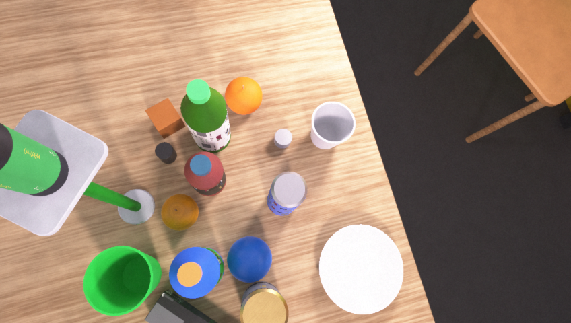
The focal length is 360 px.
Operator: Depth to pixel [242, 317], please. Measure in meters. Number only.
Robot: 0.484
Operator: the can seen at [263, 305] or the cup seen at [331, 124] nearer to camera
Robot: can
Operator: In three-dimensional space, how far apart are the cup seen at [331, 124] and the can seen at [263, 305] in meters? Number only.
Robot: 0.347
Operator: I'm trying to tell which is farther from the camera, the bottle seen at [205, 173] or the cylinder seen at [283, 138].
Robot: cylinder
